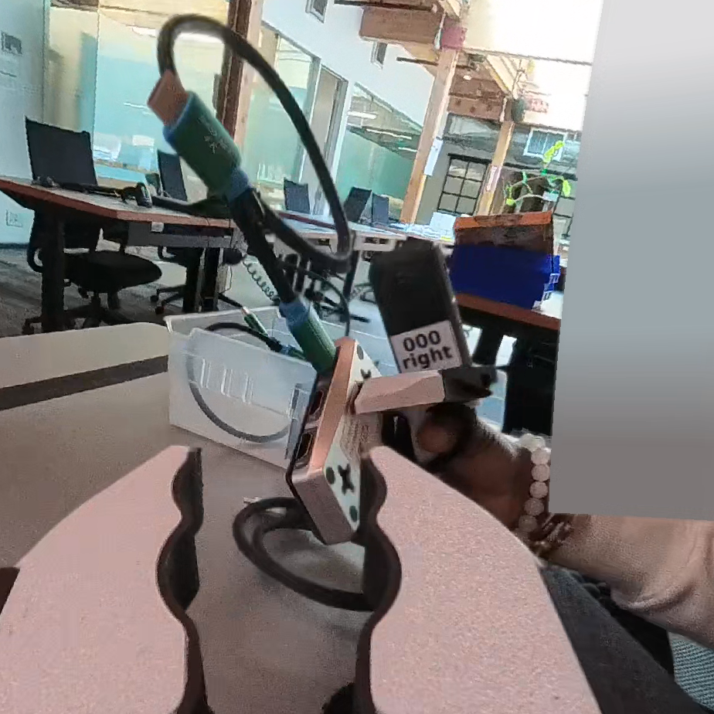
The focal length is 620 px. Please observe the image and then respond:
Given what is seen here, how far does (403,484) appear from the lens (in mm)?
111

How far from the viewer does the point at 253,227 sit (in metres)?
0.243

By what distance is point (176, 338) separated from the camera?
570mm

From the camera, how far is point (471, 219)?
196.0 cm

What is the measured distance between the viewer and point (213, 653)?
295 mm

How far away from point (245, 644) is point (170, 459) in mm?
237

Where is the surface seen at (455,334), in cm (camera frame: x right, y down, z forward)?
(5.8, -0.9, 40.6)

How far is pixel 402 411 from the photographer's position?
1.021 feet

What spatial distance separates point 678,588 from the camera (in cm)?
36.6

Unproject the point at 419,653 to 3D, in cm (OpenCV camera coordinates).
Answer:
(0.8, 3.7, 7.3)

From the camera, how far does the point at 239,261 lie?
4.192 m

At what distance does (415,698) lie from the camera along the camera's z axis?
0.067 meters

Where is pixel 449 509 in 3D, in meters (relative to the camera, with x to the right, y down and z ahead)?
(0.015, 0.026, 0.104)
